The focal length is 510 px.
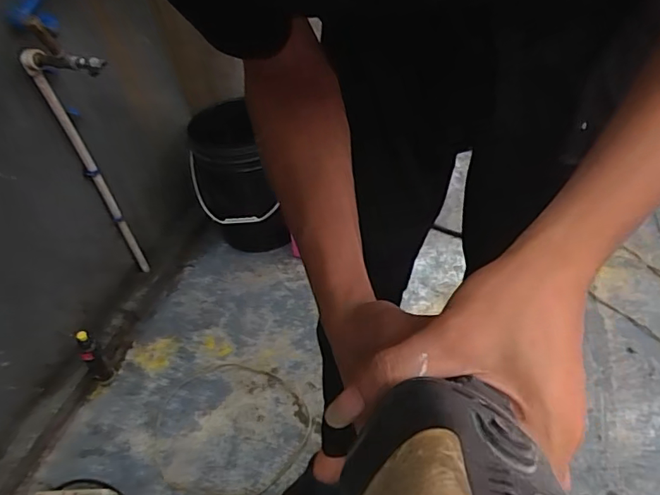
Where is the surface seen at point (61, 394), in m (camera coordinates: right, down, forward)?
(-0.611, 0.336, 1.158)

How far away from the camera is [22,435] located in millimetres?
1102

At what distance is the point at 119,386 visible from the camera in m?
1.237

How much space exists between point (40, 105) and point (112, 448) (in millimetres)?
776

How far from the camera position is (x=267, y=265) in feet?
4.858

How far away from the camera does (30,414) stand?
3.714ft

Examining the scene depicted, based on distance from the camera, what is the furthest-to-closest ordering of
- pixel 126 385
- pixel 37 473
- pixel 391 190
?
pixel 126 385 > pixel 37 473 > pixel 391 190

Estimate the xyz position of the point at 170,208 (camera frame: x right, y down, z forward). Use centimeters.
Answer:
(-45.5, -11.2, 145.8)

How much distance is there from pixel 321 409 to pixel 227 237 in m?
0.662

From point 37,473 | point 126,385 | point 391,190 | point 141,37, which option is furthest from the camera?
point 141,37

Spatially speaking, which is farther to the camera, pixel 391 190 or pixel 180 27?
pixel 180 27

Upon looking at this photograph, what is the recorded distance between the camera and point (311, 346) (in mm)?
1250

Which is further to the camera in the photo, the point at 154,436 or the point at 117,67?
the point at 117,67

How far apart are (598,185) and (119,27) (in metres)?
1.354

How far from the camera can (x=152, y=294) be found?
4.608ft

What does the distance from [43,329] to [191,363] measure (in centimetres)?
33.5

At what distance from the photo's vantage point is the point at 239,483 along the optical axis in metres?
1.035

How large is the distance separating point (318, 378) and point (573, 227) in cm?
99.7

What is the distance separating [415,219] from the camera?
69.6 cm

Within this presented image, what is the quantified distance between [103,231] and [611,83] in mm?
1146

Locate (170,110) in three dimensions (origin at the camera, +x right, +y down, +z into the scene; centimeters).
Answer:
(-45.5, -39.1, 146.1)

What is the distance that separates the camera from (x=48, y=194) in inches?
43.99
